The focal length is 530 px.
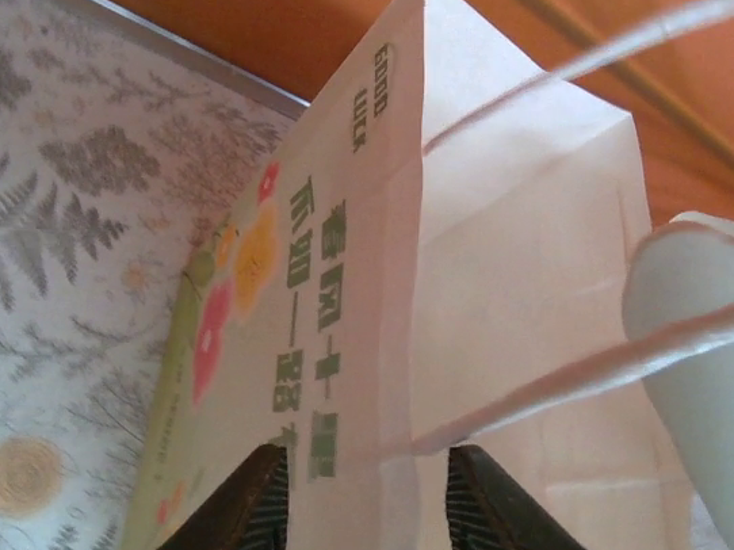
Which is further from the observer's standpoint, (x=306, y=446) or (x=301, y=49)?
(x=301, y=49)

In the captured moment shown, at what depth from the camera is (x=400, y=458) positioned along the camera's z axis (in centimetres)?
10.4

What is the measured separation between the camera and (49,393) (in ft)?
0.96

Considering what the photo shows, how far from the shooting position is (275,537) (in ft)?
0.28

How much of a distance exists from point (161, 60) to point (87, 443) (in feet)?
0.95

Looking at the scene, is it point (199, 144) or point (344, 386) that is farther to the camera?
point (199, 144)

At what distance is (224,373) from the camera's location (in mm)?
224

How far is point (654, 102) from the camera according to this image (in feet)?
1.67

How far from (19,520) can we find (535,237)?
29.2 centimetres

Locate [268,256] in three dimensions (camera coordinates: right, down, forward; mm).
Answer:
(-40, -7, 216)

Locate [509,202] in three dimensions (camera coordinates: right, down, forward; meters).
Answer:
(0.060, -0.031, 0.226)

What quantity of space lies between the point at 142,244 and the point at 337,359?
0.858 feet

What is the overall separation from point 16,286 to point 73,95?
144 mm

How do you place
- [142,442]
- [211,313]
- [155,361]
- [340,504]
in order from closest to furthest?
[340,504], [211,313], [142,442], [155,361]

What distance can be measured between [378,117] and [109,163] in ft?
0.90

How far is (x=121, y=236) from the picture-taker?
0.35 meters

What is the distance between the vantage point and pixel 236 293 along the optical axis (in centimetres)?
24.0

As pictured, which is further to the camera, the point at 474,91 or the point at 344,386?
the point at 474,91

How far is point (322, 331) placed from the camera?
0.510 feet

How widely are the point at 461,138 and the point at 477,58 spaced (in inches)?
1.20

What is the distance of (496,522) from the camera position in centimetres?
6.4

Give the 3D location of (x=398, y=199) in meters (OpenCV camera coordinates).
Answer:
(0.008, -0.019, 0.133)

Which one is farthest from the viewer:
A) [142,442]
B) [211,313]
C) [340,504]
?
[142,442]
